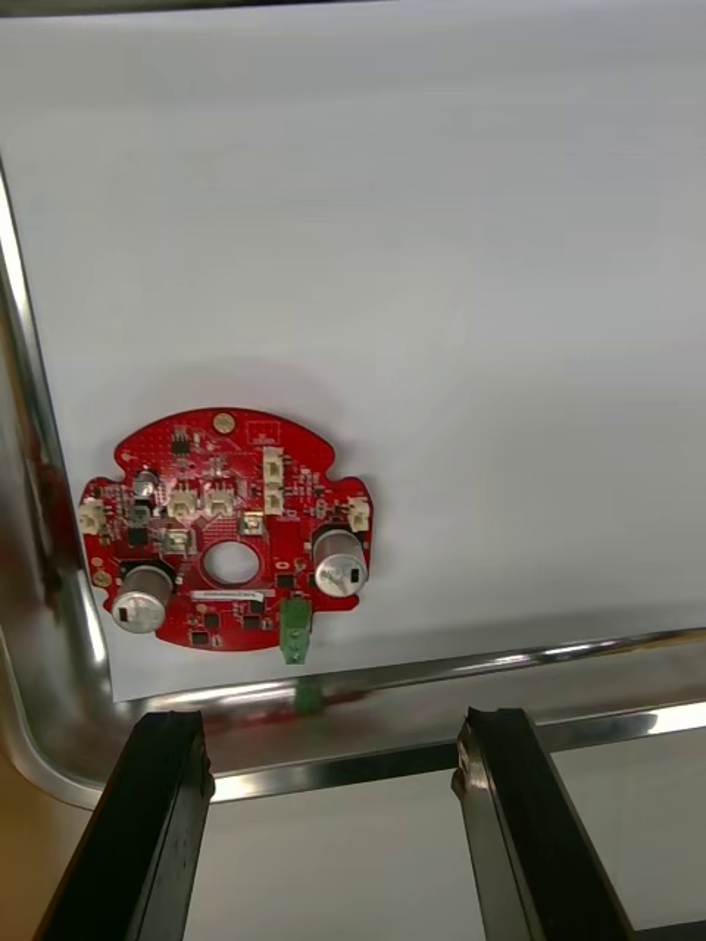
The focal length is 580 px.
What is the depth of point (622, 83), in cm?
17.4
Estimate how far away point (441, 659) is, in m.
0.212
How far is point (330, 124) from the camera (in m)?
0.167
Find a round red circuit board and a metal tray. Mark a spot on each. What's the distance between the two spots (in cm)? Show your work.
Round red circuit board: pixel (222, 530), depth ≈ 18.2 cm
Metal tray: pixel (441, 753), depth ≈ 18.8 cm
Gap in the image plane ≈ 10.2 cm
Depth gap = 18.8 − 18.2 = 0.6 cm
Distance = √(gap in the image plane² + depth gap²) = √(10.2² + 0.6²) = 10.2 cm
